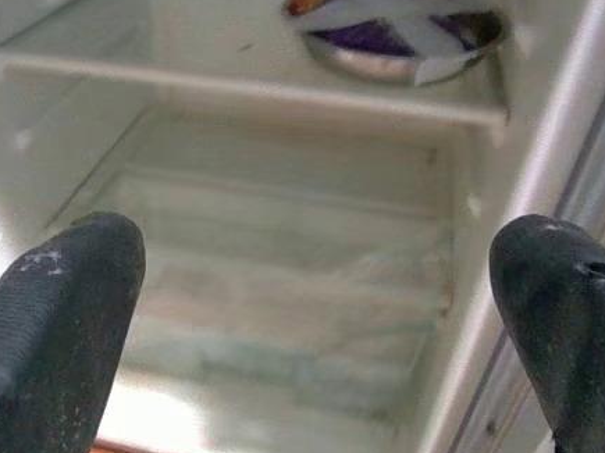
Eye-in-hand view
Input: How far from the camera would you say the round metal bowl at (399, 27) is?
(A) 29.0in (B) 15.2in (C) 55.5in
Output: B
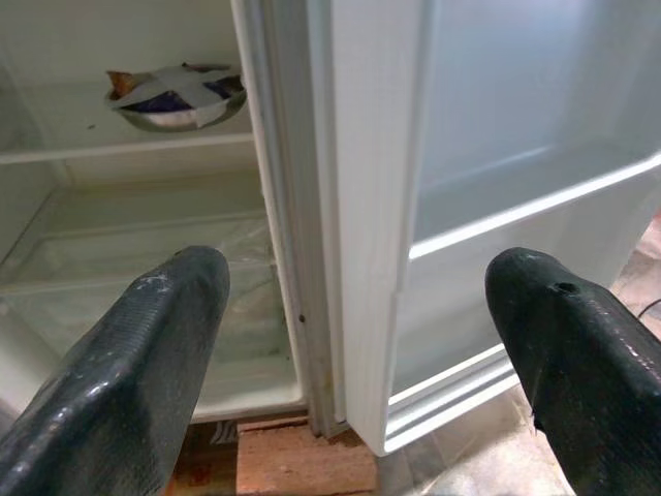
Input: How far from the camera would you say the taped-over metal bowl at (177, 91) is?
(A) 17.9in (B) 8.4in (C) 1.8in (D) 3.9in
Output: A
